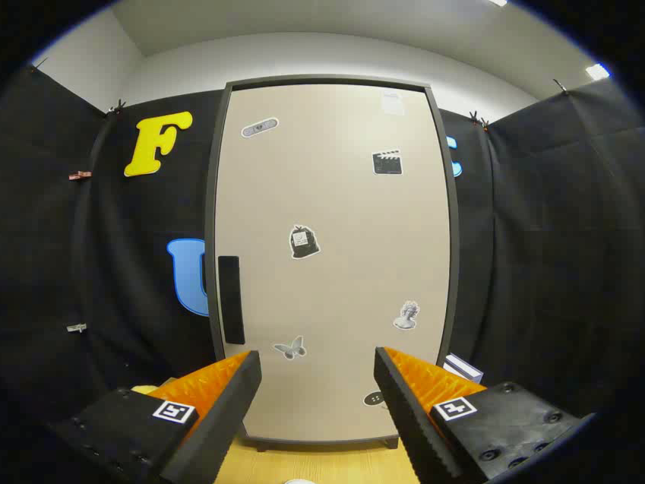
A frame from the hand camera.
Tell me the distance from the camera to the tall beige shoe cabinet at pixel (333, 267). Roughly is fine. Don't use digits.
Thirty-four centimetres
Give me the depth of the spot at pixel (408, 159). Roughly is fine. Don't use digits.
Thirty-four centimetres
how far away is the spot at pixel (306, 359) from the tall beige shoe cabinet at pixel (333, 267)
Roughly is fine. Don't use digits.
Seventeen centimetres
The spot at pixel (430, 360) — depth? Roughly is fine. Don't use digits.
Thirty-four centimetres
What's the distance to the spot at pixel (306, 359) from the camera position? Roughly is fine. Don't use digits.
Thirty-four centimetres
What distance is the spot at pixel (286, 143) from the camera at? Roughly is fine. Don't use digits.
Thirty-five centimetres
